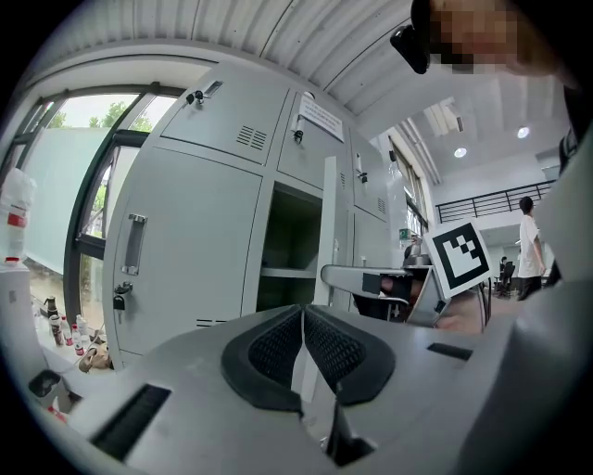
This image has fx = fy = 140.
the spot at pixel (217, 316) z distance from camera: 8.8 inches
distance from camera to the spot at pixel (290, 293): 25.8 inches
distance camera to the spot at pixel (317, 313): 3.7 inches
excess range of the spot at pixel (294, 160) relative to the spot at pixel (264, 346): 11.4 inches
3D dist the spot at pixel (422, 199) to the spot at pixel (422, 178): 36.7 inches
